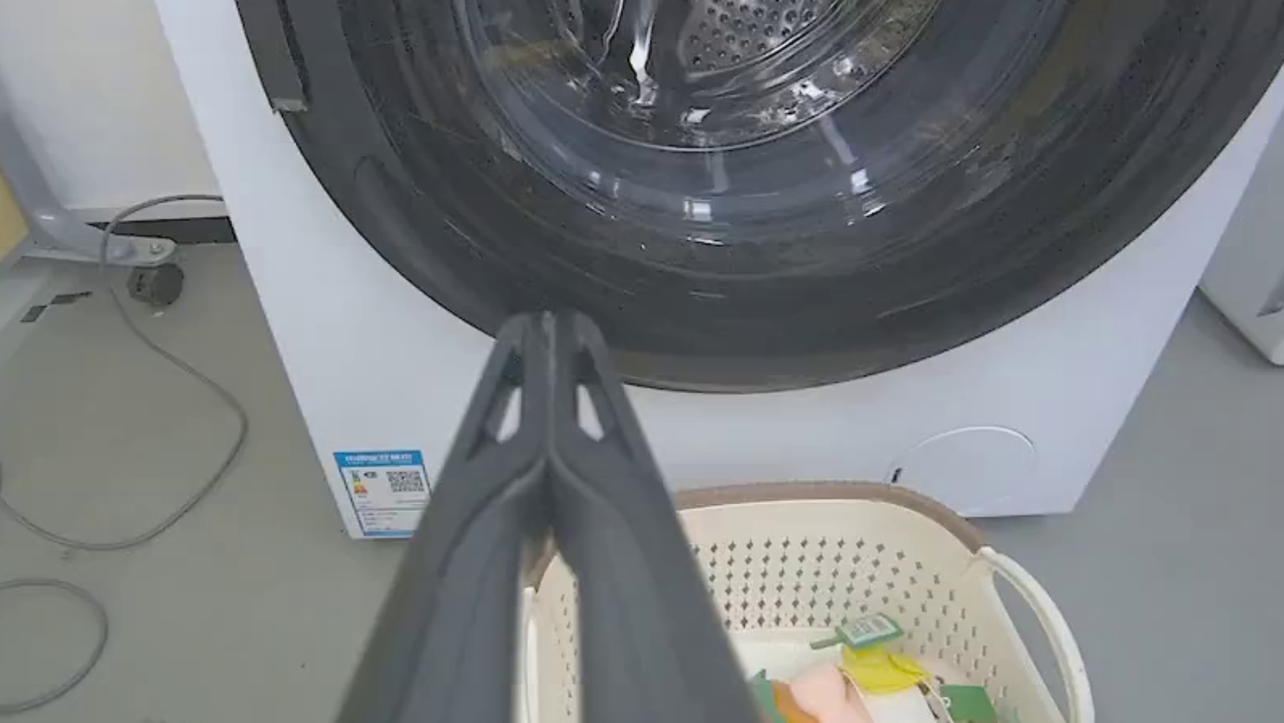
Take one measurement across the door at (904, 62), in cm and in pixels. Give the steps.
Actual size ≈ 48.1 cm
Edges: (258, 62), (1281, 62)
Size in the image = 1281 − 258 = 1023 px
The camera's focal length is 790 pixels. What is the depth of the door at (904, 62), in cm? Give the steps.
Distance from the camera = focal length × actual size ÷ size in the image = 790 × 48.1 ÷ 1023 = 37.1 cm
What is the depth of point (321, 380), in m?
0.556
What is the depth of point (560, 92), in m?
0.451
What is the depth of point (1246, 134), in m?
0.427
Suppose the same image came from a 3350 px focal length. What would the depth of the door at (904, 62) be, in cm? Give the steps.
Distance from the camera = focal length × actual size ÷ size in the image = 3350 × 48.1 ÷ 1023 = 157.5 cm
